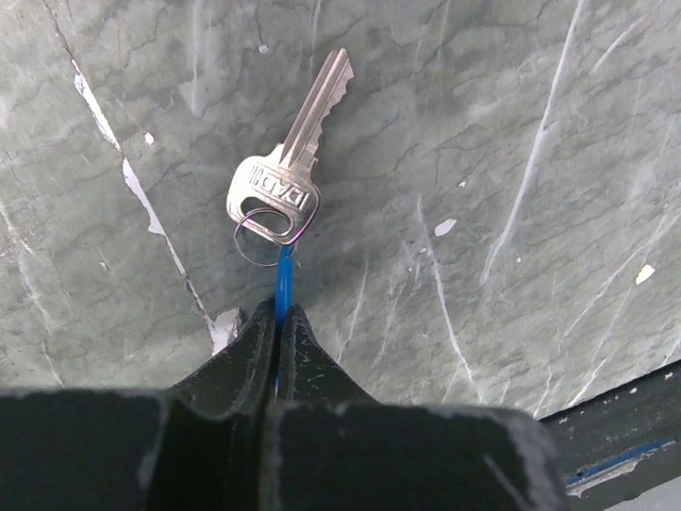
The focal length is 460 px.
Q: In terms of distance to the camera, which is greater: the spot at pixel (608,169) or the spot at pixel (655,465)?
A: spot at pixel (655,465)
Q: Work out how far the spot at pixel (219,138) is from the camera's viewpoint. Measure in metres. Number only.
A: 0.119
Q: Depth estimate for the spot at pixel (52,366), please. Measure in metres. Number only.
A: 0.136
